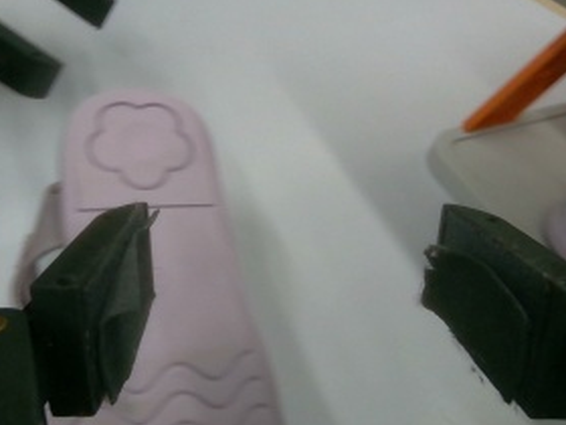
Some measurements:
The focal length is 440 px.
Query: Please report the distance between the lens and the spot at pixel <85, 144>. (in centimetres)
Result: Maybe 14.2 centimetres.
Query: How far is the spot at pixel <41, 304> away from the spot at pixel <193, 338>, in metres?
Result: It's about 0.065 metres.
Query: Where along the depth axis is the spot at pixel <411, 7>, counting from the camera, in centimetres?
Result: 40.0 centimetres, roughly.
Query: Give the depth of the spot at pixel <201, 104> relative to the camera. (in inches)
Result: The spot at pixel <201, 104> sits about 10.6 inches away.
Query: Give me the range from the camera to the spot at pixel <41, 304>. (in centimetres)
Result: It's roughly 6.1 centimetres from the lens.
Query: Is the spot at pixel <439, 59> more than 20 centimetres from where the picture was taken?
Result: yes
